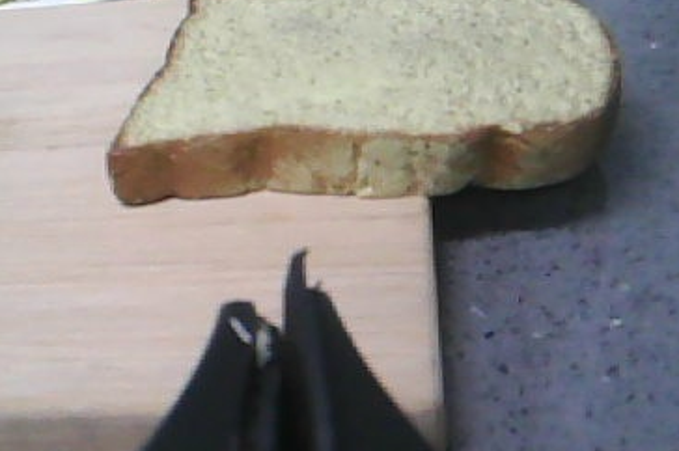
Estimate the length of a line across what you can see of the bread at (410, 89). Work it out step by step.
Real span: about 14.0 cm
Opposite edges: (138, 97), (618, 83)
Apparent span = sqrt((618 - 138)^2 + (97 - 83)^2) = 480 px
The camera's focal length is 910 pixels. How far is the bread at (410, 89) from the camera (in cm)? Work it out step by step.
Depth = focal length * real span / apparent span = 910 * 14.0 / 480 = 26.5 cm
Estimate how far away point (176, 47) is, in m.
0.312
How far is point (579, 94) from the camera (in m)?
0.251
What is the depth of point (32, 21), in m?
0.395
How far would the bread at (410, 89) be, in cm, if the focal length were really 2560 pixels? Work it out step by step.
Depth = focal length * real span / apparent span = 2560 * 14.0 / 480 = 74.7 cm
